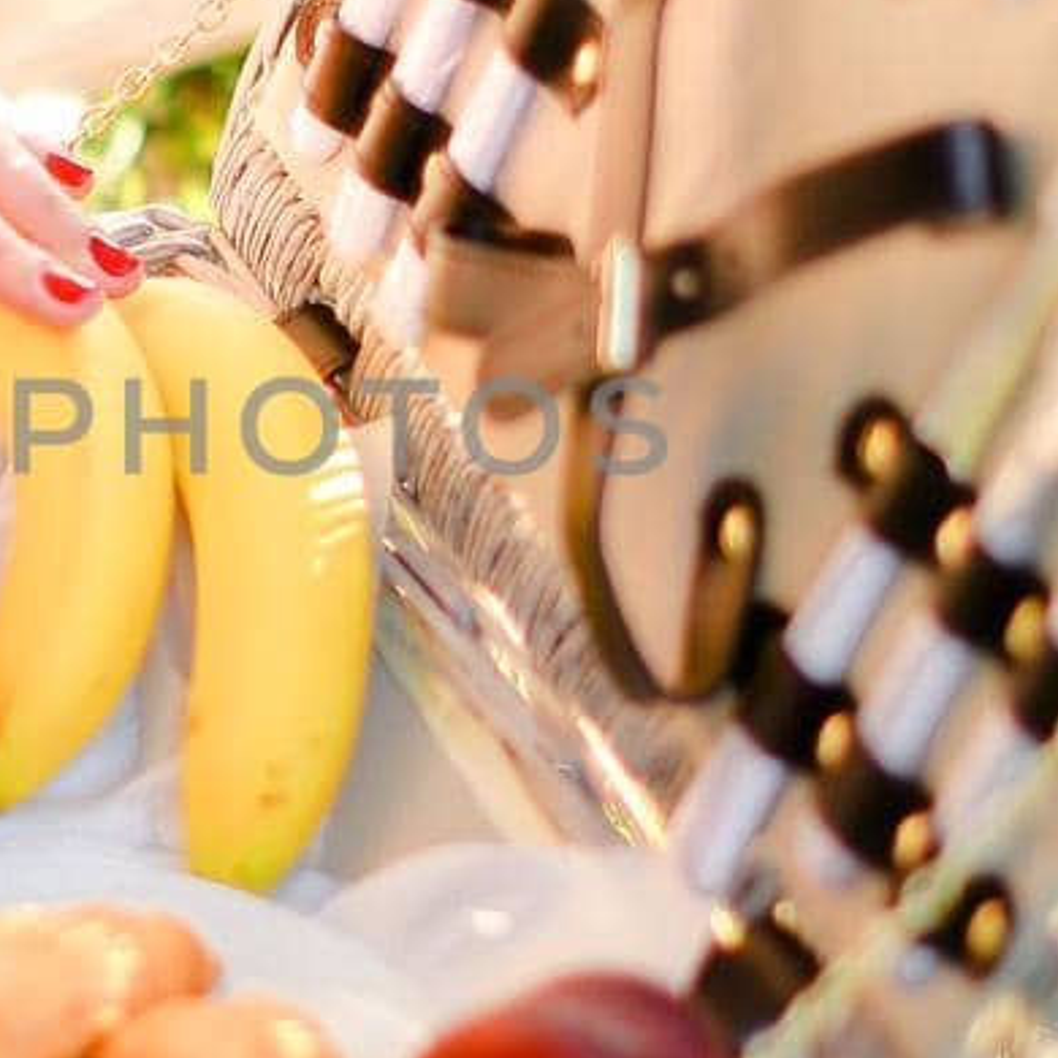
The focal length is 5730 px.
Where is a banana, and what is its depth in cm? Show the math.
Position in the image: (261, 584)
Edge pixels: (231, 294), (278, 880)
Size in the image = √((278 - 231)² + (880 - 294)²) = 588 px
Physical size ≈ 14.9 cm
Depth = focal length · physical size / size in the image = 5730 · 14.9 / 588 = 145.2 cm
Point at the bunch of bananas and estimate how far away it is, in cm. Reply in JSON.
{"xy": [109, 535], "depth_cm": 144.9}
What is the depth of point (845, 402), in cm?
133.7
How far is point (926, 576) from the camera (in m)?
1.304
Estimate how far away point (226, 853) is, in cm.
143.8
